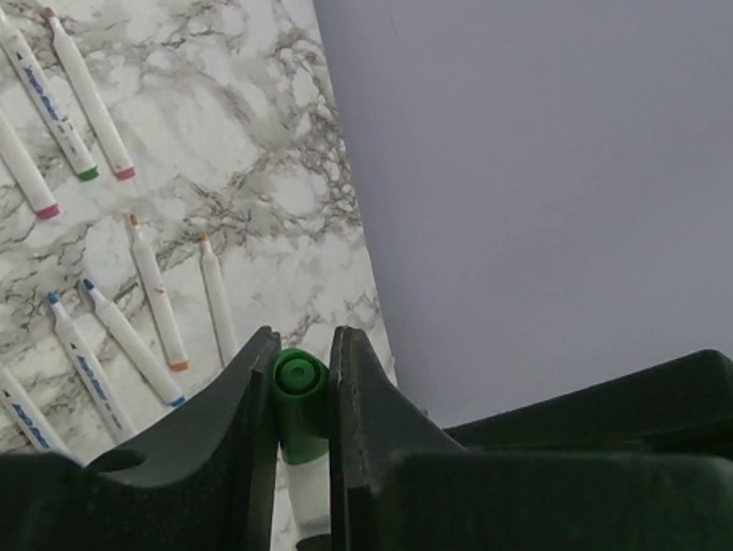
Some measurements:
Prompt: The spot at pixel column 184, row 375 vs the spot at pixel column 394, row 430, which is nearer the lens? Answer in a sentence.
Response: Between the spot at pixel column 184, row 375 and the spot at pixel column 394, row 430, the one closer to the camera is the spot at pixel column 394, row 430.

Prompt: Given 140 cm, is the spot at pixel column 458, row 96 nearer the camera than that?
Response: yes

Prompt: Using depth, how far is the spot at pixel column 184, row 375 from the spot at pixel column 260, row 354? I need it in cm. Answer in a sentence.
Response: A straight line from the spot at pixel column 184, row 375 to the spot at pixel column 260, row 354 would be 34.7 cm long.

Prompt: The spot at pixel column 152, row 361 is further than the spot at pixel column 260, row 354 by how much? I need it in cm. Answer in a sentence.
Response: In this image, the spot at pixel column 152, row 361 is behind the spot at pixel column 260, row 354 by roughly 28.4 cm.

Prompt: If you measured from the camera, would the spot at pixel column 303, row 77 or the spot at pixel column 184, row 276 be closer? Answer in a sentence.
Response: Between the spot at pixel column 303, row 77 and the spot at pixel column 184, row 276, the lens is nearest to the spot at pixel column 184, row 276.

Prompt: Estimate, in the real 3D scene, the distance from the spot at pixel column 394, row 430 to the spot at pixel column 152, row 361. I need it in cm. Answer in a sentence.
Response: The estimated distance from the spot at pixel column 152, row 361 to the spot at pixel column 394, row 430 is 35.2 cm.

